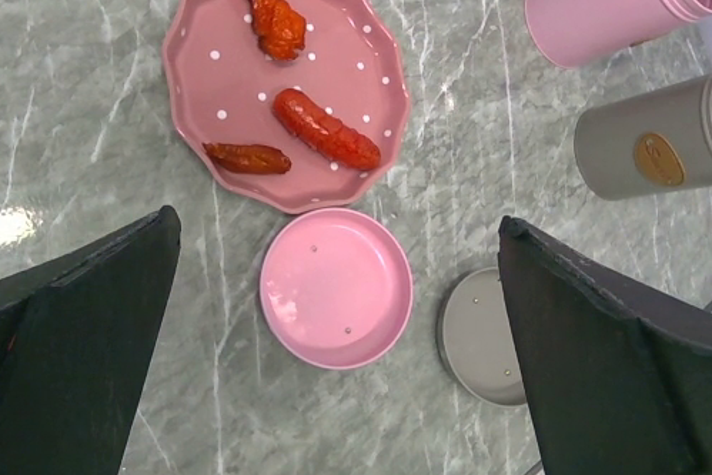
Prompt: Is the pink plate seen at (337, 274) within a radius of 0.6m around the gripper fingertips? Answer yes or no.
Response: Yes

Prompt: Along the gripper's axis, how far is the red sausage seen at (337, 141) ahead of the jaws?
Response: 0.188m

